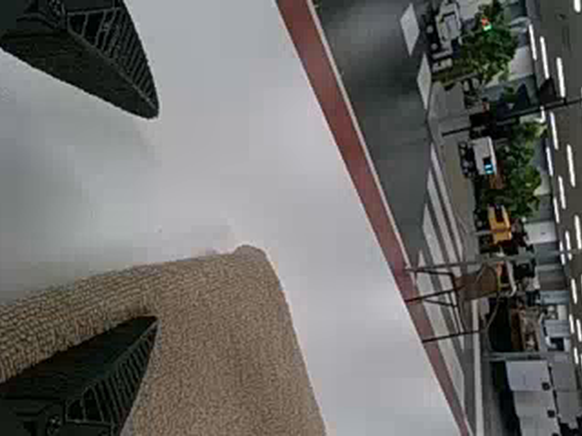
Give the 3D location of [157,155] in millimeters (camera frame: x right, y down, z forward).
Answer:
(-74, -35, 224)

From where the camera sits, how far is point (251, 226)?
28.9cm

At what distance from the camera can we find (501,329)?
7258 mm

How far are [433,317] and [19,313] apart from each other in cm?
421.5

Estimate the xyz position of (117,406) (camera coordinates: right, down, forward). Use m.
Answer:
(-0.064, 0.070, 0.149)

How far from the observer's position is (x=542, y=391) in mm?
6621

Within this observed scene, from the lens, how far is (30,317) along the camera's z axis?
5.89 inches

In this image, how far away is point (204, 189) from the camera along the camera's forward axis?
9.96 inches

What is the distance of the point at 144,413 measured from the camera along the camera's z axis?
0.179 metres

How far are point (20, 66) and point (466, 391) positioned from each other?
547.2 centimetres

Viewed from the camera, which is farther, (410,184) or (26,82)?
(410,184)

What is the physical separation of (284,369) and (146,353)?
119mm

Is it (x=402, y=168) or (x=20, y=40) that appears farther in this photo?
(x=402, y=168)

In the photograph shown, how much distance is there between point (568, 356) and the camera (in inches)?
289.96

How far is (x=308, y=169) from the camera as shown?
15.06 inches

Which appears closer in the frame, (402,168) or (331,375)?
(331,375)

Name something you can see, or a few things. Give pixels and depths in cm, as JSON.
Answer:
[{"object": "towel", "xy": [220, 346], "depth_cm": 22.6}]

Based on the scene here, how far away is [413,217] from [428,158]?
1560mm
